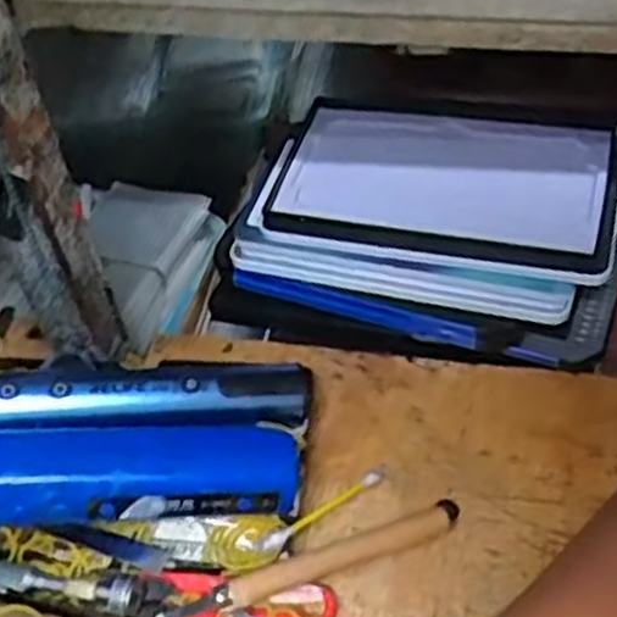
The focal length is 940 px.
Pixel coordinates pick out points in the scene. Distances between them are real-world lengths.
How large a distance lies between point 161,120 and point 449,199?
35.2 centimetres

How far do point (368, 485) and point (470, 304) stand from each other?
0.333 feet

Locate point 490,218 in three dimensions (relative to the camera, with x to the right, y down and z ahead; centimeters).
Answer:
(9.0, -4.4, 45.8)

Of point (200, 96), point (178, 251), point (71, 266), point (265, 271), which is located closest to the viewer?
point (71, 266)

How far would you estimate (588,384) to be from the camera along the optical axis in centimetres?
45.0

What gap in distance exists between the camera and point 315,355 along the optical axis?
481mm

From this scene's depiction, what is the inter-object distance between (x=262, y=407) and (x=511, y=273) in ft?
0.44

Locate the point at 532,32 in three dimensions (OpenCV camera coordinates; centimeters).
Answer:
(7.8, -9.6, 32.0)

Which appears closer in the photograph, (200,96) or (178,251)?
(178,251)

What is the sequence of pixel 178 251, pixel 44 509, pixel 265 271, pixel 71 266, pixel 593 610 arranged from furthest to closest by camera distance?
pixel 178 251 → pixel 265 271 → pixel 71 266 → pixel 44 509 → pixel 593 610

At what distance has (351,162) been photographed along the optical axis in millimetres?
502

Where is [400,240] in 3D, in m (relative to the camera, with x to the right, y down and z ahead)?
(0.045, -0.033, 0.459)

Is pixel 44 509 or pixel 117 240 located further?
pixel 117 240

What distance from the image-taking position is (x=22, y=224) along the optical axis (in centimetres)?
40.4

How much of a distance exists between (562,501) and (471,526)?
0.04 metres

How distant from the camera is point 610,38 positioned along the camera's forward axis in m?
0.32

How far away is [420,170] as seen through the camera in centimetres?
49.0

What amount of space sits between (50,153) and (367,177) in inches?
6.69

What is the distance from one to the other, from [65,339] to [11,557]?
10.5 centimetres

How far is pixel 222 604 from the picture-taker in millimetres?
388

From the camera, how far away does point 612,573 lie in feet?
1.09

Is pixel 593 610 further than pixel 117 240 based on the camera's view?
No

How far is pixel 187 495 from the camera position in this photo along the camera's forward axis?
0.40 meters
